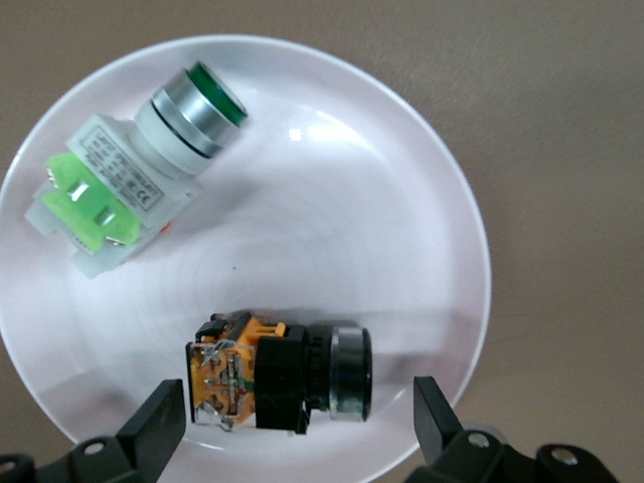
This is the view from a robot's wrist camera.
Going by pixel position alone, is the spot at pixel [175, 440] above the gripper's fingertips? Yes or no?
No.
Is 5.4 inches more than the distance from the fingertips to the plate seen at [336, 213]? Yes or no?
Yes.
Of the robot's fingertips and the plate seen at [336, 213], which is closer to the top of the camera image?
The plate seen at [336, 213].
